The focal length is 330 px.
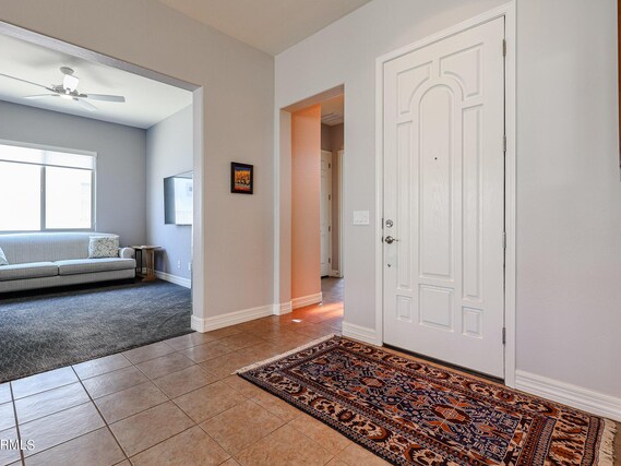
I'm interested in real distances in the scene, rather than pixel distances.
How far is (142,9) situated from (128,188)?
176 inches

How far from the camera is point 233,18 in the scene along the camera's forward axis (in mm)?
3144

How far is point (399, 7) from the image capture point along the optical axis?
2738 mm

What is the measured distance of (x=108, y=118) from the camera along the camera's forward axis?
6053 mm

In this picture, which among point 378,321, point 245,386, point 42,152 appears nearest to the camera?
point 245,386

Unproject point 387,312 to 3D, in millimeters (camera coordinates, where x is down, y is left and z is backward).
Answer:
(679, -659, -2838)

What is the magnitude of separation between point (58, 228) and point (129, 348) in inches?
174

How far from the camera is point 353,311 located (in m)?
3.11

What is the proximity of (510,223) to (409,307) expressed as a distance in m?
0.98

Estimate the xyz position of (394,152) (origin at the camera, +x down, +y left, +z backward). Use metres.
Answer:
(-0.67, -0.70, -2.76)

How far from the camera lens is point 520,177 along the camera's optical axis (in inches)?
83.6

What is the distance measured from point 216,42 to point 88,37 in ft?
3.92

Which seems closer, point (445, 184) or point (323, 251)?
point (445, 184)

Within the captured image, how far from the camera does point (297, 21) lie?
10.5 ft

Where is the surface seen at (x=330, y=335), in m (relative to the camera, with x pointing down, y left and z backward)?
(0.97, -0.18, -3.15)

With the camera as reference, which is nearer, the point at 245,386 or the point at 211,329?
the point at 245,386

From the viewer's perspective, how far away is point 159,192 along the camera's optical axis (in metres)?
6.37

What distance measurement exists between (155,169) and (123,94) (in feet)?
5.82

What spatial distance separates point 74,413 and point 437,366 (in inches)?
92.4

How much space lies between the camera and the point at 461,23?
7.81 ft

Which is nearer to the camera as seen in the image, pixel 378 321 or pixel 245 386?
pixel 245 386

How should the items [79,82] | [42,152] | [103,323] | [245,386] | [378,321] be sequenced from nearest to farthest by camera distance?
[245,386]
[378,321]
[103,323]
[79,82]
[42,152]

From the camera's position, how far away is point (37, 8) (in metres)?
2.30
